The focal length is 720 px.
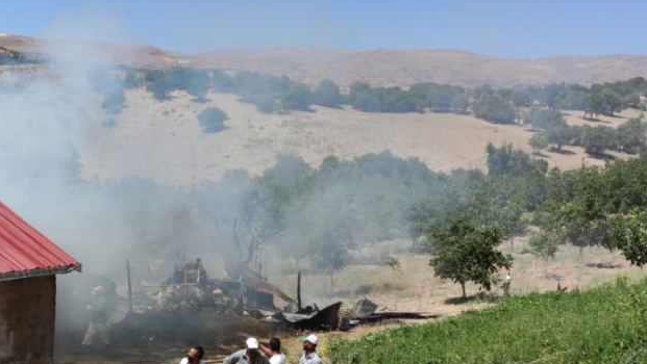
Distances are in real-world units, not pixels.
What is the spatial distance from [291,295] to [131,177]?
722 inches

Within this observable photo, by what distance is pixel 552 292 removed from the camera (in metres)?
21.8

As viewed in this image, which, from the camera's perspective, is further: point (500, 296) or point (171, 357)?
point (500, 296)

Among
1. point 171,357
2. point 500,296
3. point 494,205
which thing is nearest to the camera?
point 171,357

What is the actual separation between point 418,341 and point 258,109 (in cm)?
5651

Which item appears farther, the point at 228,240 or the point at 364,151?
the point at 364,151

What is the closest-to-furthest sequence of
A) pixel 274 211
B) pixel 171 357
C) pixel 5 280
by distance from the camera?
pixel 5 280
pixel 171 357
pixel 274 211

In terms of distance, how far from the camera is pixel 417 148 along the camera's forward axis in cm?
6802

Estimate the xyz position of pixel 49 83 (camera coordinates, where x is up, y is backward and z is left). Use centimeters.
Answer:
(429, -3017, 1193)

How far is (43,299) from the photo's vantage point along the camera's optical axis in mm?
10960

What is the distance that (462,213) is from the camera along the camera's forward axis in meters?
37.6

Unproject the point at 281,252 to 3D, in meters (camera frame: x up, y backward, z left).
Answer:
(-3.76, -38.27, 2.27)

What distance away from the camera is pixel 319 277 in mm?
34733

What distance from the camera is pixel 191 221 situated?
3413 cm

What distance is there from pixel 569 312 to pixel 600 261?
19.8 m

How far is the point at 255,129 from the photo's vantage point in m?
64.3

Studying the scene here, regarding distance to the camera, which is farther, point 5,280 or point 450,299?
point 450,299

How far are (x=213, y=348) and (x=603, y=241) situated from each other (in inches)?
850

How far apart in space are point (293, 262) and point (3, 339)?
27.3 m

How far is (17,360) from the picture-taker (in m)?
10.5

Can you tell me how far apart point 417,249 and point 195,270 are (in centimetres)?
1914

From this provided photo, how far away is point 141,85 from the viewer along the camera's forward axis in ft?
220

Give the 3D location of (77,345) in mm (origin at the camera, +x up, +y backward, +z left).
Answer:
(-4069, -17310, 6090)
